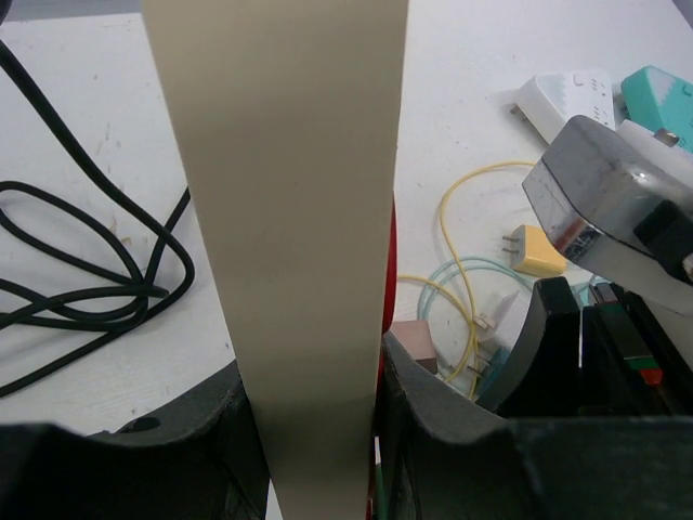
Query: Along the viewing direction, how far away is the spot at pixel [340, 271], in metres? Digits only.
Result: 0.07
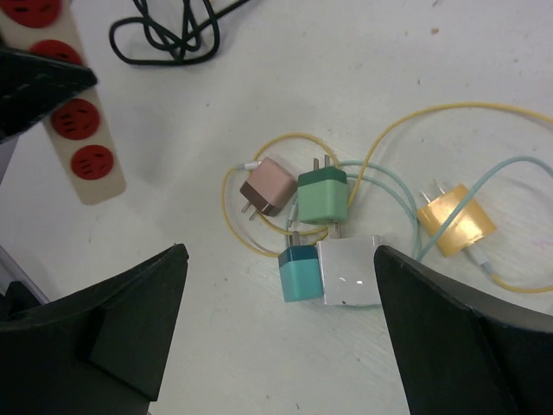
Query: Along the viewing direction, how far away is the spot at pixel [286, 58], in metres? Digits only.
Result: 0.36
